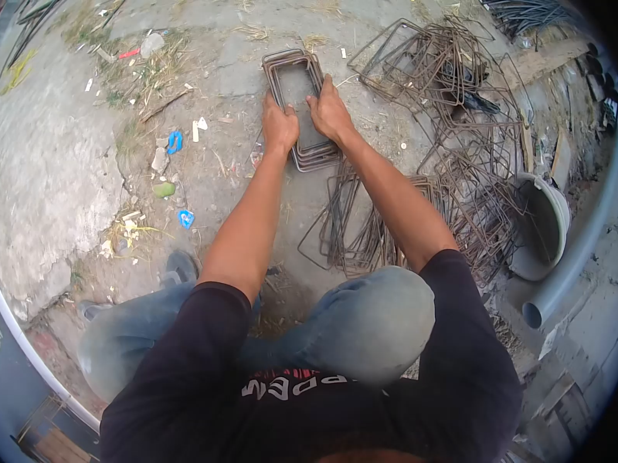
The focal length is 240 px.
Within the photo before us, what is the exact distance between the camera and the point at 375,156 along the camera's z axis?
356 mm

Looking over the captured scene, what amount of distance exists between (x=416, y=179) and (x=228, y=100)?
0.510 m

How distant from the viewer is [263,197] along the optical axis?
362 mm

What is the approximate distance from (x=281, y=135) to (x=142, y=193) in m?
0.441

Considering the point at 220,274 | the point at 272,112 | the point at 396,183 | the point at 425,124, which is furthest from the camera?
the point at 425,124

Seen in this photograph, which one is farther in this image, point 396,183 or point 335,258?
point 335,258

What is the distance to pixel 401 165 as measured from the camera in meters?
0.554

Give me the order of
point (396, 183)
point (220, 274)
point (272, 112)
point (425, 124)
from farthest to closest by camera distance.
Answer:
point (425, 124) → point (272, 112) → point (396, 183) → point (220, 274)

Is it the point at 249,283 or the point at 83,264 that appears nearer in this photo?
the point at 249,283

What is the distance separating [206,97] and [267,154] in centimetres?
28.4

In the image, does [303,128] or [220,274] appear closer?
[220,274]

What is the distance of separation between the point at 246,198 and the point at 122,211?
0.480m

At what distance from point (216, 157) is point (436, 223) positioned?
49.8 centimetres

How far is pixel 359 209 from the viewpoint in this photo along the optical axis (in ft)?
1.901

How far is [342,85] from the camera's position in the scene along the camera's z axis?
19.51 inches

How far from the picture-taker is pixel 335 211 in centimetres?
56.9

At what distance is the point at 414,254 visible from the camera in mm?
315

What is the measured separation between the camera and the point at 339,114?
39.2 cm

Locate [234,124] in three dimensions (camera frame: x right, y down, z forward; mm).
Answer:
(-174, -260, 513)

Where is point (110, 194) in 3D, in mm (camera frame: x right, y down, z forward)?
(-573, -107, 508)

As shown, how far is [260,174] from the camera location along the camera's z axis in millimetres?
374

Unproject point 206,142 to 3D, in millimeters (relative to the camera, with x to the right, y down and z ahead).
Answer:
(-251, -222, 524)

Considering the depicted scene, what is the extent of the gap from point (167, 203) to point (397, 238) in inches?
22.34
